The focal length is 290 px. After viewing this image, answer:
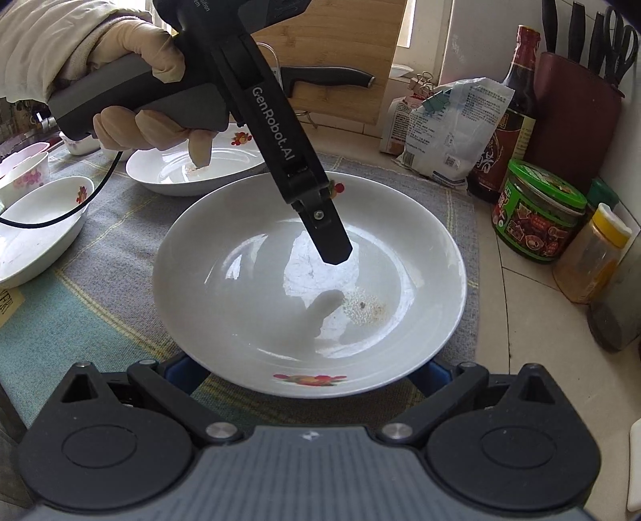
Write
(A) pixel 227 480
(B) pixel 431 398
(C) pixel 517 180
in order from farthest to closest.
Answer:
(C) pixel 517 180 → (B) pixel 431 398 → (A) pixel 227 480

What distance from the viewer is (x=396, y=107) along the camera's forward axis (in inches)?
14.18

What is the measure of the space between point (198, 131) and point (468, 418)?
7.32 inches

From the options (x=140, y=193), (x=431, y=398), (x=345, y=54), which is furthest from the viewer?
(x=345, y=54)

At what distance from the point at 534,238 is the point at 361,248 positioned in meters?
0.20

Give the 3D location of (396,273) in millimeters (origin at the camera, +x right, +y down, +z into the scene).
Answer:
(53, 0, 177)

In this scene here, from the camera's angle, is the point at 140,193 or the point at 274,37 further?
the point at 274,37

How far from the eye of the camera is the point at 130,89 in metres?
0.12

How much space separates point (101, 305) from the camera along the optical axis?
7.16 inches

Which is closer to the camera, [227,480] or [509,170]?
[227,480]

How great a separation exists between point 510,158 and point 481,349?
0.824ft

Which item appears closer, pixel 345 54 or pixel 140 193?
pixel 140 193

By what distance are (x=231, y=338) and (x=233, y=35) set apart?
14.2 centimetres

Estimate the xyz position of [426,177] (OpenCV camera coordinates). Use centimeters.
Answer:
(15.3, -12.6, 35.7)

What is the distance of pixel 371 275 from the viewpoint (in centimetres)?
17.8

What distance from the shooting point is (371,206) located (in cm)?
20.4

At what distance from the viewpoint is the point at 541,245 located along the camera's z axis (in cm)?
23.8

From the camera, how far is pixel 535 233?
235 millimetres

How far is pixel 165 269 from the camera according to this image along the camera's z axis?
0.14 metres

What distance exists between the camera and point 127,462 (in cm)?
3.9

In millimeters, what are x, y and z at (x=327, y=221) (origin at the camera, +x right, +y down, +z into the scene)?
(8, -24, 138)

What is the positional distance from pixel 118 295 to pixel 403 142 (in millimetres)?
389

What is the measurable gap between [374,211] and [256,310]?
0.11 metres
